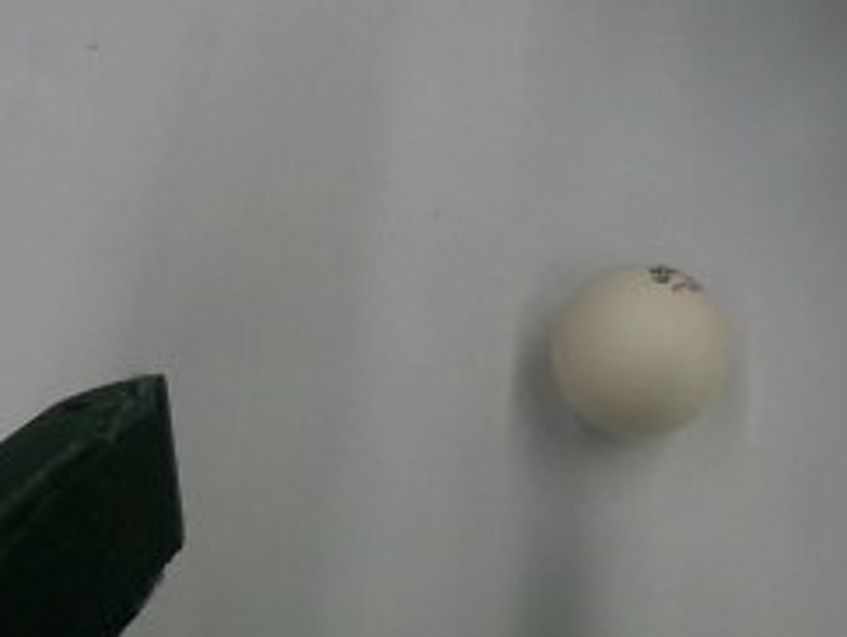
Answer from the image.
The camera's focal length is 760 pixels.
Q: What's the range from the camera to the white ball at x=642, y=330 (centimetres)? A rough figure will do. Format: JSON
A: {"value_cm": 16}
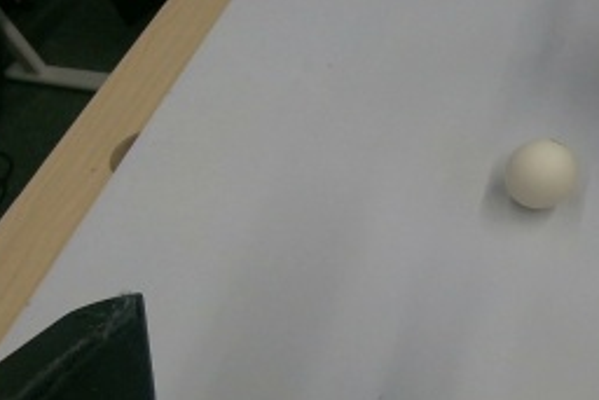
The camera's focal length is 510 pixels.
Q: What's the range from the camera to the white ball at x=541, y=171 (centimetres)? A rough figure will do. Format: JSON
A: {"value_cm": 28}
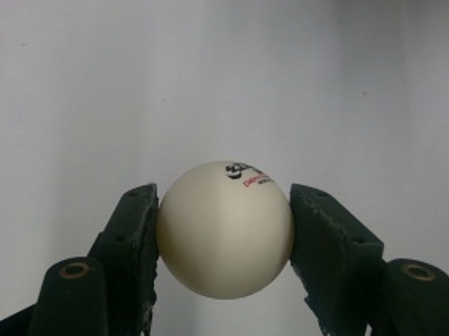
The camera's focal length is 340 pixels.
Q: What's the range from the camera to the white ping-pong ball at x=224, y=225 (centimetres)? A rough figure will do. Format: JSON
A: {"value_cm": 7}
